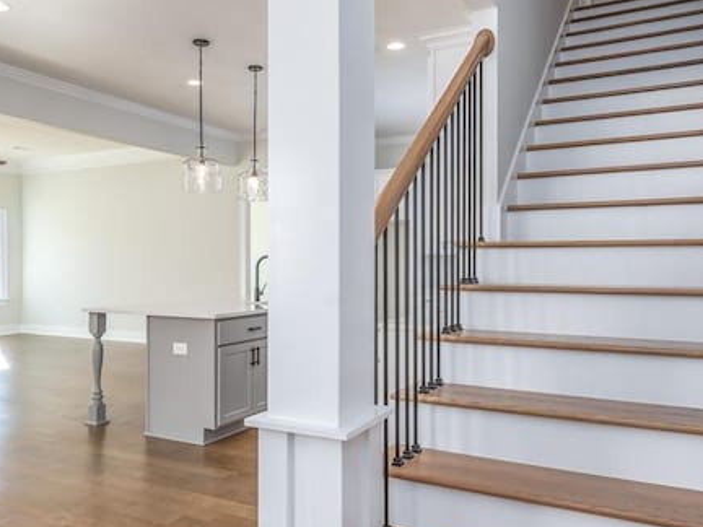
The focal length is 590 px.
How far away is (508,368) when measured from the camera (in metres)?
2.17

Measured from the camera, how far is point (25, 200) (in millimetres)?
9962

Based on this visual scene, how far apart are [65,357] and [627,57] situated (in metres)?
6.82

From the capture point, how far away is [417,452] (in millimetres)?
1966

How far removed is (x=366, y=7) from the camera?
150 centimetres

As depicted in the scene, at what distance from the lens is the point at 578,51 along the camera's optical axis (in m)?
4.51

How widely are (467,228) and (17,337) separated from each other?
8879 millimetres

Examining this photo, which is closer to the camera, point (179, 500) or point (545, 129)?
point (179, 500)

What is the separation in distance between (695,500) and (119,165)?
8.96m

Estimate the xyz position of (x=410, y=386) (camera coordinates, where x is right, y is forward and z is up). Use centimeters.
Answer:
(23, 231, -48)

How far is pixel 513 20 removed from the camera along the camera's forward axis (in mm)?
3384

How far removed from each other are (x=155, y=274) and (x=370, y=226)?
777 centimetres

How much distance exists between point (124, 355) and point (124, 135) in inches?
114

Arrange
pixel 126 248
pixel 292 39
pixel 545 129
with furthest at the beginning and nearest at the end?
1. pixel 126 248
2. pixel 545 129
3. pixel 292 39

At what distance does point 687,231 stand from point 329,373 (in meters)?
1.97

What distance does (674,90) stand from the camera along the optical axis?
3397 mm

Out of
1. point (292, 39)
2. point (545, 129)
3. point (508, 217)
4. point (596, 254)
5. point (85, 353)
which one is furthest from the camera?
point (85, 353)

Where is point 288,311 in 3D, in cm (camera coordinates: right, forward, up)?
(-15, 143, -12)

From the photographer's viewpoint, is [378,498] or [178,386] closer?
[378,498]

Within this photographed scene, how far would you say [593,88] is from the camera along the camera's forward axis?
3.92m

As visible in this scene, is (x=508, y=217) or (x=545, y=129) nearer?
(x=508, y=217)

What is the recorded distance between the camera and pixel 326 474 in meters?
1.39

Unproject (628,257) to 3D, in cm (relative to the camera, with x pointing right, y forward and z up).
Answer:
(114, 250, 2)
